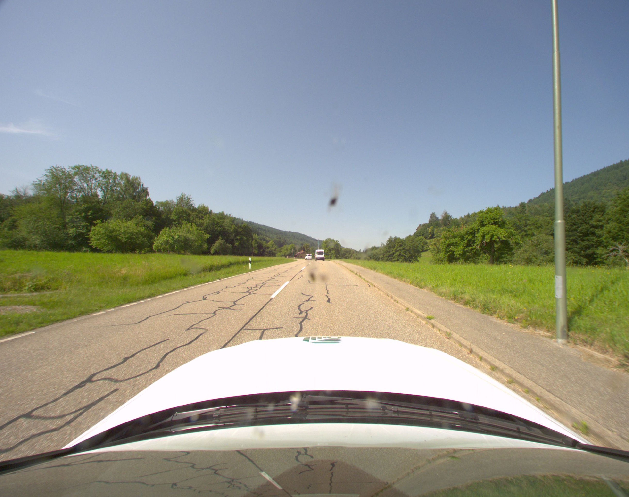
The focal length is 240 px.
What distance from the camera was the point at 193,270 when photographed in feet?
45.7

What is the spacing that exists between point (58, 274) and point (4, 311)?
16.5 feet

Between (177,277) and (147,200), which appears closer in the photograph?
(177,277)

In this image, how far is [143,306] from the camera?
21.4 feet

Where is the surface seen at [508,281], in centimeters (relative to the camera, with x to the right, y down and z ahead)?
(565, 100, 702)

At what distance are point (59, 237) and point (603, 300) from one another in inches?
3413

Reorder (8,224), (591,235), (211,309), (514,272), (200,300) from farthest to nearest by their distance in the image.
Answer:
1. (8,224)
2. (591,235)
3. (514,272)
4. (200,300)
5. (211,309)

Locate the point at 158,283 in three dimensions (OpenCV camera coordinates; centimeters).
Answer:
(-698, 157, 1022)

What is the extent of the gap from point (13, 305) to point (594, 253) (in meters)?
80.3

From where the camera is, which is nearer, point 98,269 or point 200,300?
point 200,300

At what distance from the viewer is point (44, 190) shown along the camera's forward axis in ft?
198

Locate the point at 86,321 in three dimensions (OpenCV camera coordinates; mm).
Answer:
(-5023, 1594, 5094)

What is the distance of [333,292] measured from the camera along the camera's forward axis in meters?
8.35

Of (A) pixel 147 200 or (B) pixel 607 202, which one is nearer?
(B) pixel 607 202

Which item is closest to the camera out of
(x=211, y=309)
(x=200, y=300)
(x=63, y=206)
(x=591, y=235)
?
(x=211, y=309)

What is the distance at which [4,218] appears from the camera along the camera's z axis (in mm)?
72017

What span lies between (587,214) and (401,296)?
223 ft

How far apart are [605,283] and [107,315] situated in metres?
11.5

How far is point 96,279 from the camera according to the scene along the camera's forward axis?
949 cm

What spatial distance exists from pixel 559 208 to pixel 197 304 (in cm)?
815

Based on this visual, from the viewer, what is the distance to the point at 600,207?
48.4m

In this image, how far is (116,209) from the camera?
63.3m

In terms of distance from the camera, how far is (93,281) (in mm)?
9173
